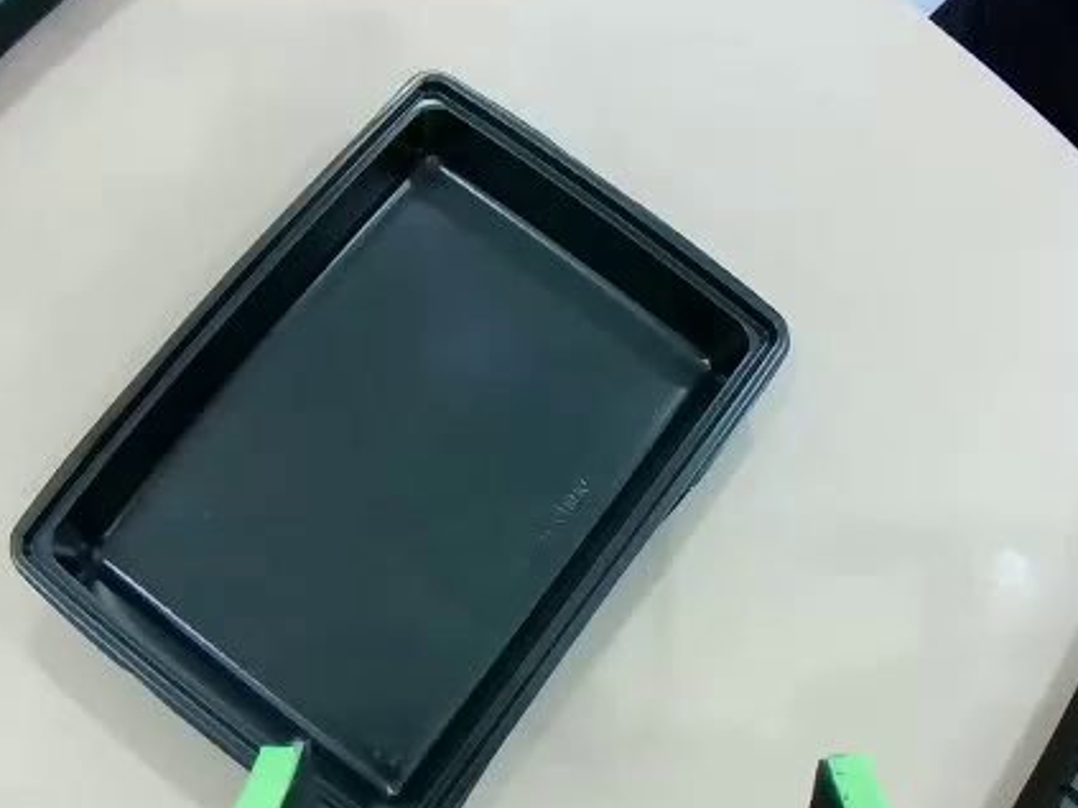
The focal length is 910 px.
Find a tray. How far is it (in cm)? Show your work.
Location: (373, 488)
Endpoints: (201, 308), (597, 600)
Apparent size = sqrt((597 - 201)**2 + (600 - 308)**2) = 492 px
Real size ~ 13.4 cm
Distance = focal length * real size / apparent size = 910 * 13.4 / 492 = 24.8 cm
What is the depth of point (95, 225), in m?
0.262
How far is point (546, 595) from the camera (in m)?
0.264
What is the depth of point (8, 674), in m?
0.237
